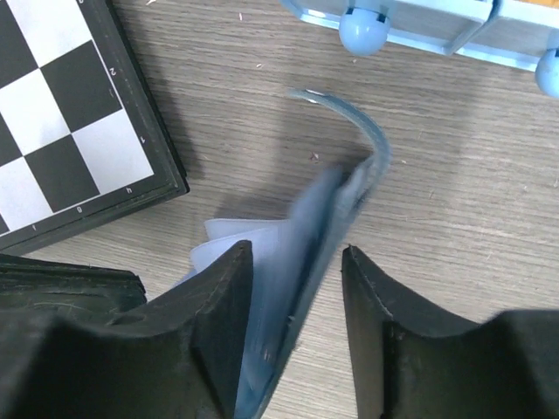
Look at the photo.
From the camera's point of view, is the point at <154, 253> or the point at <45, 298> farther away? The point at <154, 253>.
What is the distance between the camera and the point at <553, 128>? 16.5 cm.
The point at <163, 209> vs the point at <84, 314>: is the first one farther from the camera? Yes.
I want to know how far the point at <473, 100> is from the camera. 17.1 cm.
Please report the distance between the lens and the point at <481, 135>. 17.3 cm.
